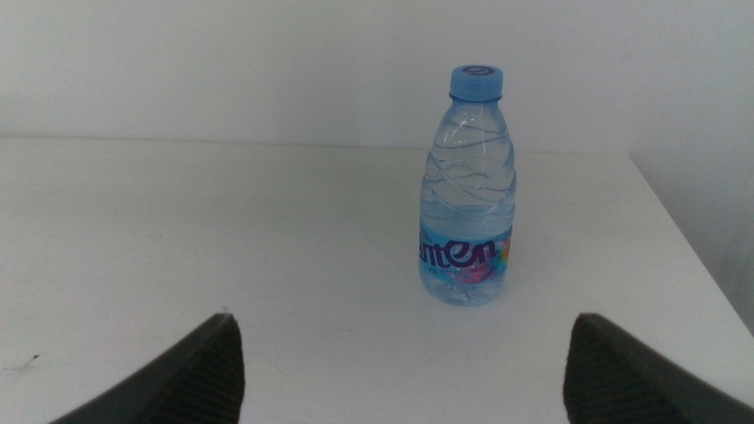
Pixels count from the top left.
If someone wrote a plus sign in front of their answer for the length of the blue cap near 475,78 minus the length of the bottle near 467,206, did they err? yes
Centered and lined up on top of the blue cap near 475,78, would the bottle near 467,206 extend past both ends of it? yes
